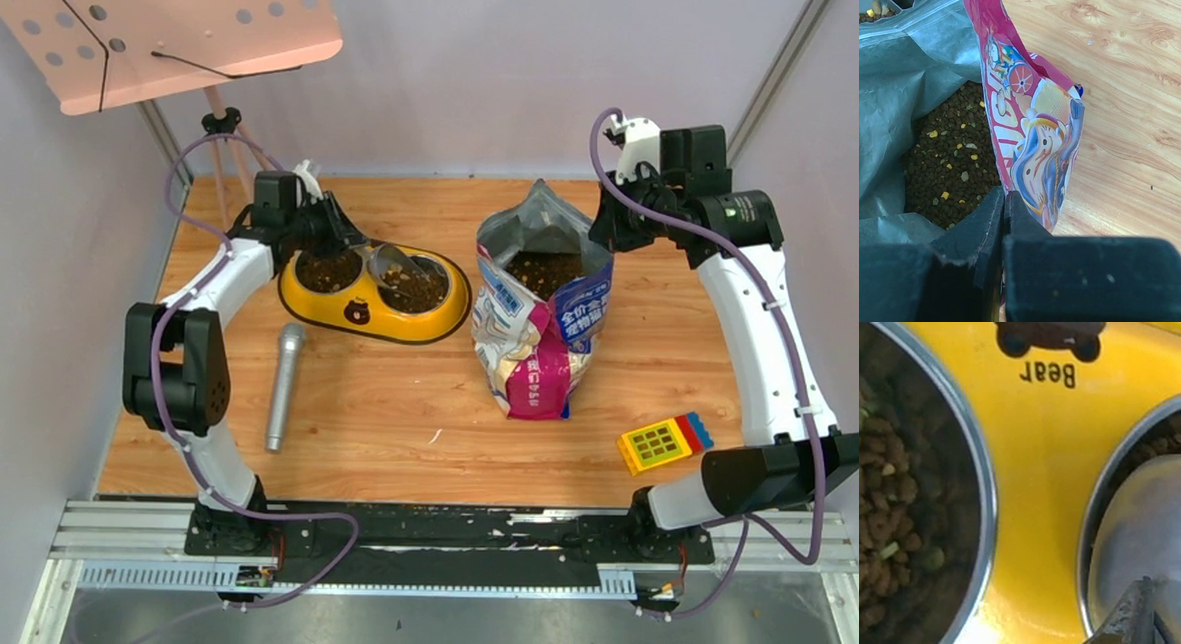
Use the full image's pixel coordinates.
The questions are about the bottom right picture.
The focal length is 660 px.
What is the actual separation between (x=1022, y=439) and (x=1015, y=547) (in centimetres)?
3.6

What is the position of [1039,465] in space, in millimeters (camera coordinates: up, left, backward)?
(6, -7, -227)

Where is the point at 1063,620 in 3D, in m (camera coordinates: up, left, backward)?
(-0.048, -0.015, -0.233)

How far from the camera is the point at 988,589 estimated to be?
0.222 m

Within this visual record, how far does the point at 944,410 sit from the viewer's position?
0.217 m

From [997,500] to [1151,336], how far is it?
0.283 feet

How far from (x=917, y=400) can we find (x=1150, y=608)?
123 millimetres

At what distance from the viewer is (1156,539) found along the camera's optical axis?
0.173m

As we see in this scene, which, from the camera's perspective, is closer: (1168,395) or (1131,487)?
(1131,487)

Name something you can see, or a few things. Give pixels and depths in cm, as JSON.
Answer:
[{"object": "feeder", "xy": [1021, 416], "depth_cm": 22.4}, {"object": "scoop", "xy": [1175, 530], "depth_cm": 17.0}]

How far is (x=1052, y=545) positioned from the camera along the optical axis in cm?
23.1

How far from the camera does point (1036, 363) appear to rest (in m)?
0.225

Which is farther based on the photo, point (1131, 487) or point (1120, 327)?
point (1120, 327)

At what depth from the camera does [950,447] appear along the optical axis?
0.733 ft

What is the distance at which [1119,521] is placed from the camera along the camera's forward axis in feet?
0.613

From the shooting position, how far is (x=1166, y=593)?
0.479ft

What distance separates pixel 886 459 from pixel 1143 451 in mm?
90
